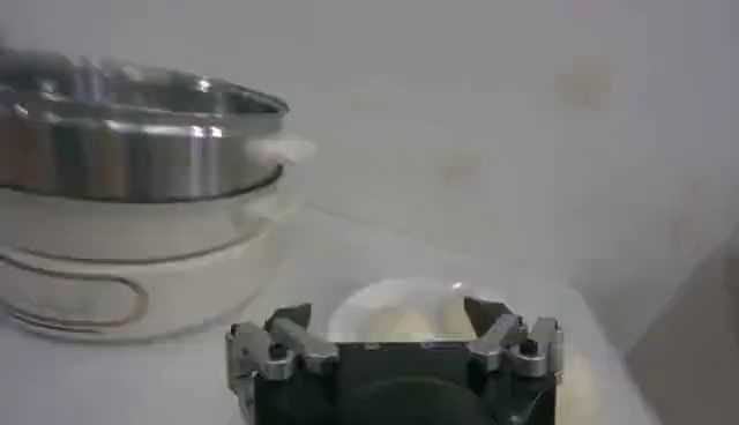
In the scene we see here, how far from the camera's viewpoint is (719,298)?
2.182 feet

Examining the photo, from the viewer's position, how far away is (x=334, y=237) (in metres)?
0.65

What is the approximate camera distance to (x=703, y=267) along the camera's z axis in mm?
659

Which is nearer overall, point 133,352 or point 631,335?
point 133,352

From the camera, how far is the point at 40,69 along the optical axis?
1.410 ft

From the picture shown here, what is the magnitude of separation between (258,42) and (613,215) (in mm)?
703

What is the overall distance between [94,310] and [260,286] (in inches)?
6.28

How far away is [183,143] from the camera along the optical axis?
0.30m

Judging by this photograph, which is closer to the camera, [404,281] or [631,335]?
[404,281]

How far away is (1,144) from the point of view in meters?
0.27

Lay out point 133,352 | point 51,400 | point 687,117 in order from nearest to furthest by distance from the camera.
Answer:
point 51,400 → point 133,352 → point 687,117

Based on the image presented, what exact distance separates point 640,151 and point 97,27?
100.3 centimetres

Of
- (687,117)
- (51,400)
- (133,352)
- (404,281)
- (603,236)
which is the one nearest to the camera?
(51,400)

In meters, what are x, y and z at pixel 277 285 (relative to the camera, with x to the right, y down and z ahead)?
(-0.126, 0.090, 0.500)

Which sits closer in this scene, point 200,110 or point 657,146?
point 200,110

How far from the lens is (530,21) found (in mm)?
580

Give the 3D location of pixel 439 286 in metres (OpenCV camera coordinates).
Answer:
(0.091, 0.093, 0.510)

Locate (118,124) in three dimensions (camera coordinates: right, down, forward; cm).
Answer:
(-18.9, -7.0, 27.8)

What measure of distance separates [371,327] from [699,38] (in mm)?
631

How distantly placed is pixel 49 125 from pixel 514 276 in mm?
566

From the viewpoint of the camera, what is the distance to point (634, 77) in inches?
22.88

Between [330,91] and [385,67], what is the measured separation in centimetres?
10.7

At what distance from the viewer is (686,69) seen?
0.56 meters
